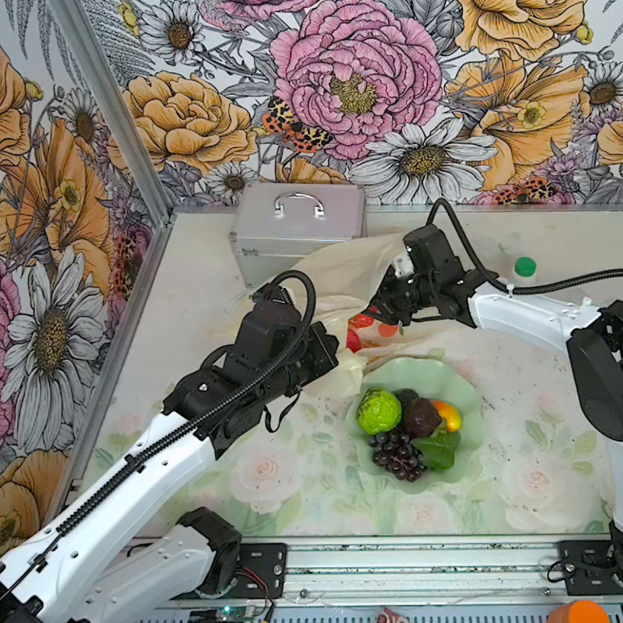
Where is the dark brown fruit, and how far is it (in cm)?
(422, 418), 81.0 cm
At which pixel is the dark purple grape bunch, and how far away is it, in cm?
(393, 451), 79.5 cm
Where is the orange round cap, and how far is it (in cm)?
(582, 621), 62.7 cm
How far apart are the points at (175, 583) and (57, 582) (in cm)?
23.1
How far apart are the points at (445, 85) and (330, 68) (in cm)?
23.3
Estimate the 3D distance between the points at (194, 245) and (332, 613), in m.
0.787
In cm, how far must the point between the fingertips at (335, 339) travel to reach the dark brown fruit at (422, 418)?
18.9
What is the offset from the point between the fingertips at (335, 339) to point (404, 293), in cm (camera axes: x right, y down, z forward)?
10.7, -6.8, 3.6
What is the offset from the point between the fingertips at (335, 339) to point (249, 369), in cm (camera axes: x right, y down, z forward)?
-7.5, -0.2, -21.3
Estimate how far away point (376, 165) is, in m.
1.191
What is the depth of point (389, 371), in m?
0.908
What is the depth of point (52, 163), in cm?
87.9
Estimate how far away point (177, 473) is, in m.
0.491
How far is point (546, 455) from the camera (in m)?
0.868
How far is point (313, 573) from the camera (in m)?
0.764
